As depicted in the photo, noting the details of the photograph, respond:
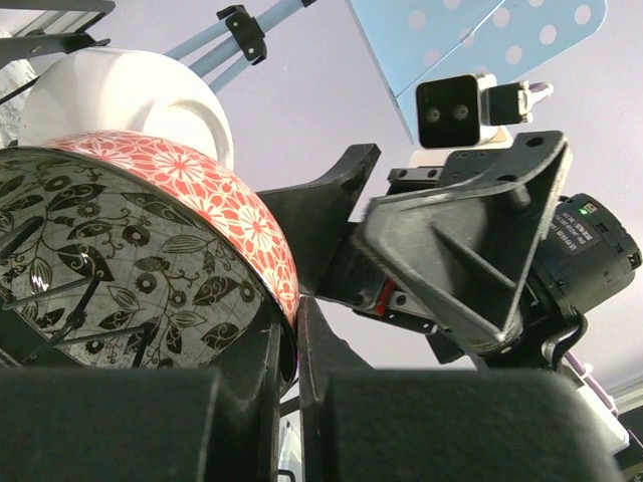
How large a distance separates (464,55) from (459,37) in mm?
20

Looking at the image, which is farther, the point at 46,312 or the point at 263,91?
the point at 263,91

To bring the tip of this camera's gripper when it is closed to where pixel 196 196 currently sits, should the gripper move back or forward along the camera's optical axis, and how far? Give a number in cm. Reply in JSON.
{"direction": "back", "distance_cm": 3.9}

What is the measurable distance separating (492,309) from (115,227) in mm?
153

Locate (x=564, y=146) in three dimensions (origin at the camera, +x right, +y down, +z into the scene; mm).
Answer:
(107, -42, 196)

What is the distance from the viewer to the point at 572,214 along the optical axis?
262 mm

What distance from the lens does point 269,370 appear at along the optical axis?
0.268 ft

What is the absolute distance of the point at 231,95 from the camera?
673mm

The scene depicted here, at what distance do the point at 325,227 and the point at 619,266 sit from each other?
0.173 metres

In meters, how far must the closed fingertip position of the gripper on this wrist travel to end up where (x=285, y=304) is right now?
0.031

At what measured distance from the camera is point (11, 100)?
53.5 centimetres

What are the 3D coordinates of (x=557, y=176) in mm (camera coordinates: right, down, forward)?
(102, -28, 192)

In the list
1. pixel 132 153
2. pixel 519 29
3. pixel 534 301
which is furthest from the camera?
pixel 519 29

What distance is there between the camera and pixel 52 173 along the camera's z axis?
5.37 inches

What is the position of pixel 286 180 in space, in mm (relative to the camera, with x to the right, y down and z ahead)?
(-58, -99, 706)

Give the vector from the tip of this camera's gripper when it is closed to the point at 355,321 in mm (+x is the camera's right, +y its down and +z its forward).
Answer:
(69, 124, 624)

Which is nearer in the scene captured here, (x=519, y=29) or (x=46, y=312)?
(x=46, y=312)

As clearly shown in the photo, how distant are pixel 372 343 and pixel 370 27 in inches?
20.80

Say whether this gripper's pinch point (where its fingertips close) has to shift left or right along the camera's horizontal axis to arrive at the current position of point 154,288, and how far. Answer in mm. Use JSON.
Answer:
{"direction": "left", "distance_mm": 61}

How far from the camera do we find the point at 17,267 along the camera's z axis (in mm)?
153

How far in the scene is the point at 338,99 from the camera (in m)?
0.674

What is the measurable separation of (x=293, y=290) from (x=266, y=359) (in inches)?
1.67

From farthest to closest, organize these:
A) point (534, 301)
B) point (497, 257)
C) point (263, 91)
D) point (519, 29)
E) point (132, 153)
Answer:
1. point (263, 91)
2. point (519, 29)
3. point (534, 301)
4. point (497, 257)
5. point (132, 153)

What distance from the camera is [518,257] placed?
0.181 meters

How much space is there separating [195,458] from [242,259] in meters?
0.080

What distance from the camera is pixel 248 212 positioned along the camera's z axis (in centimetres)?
12.2
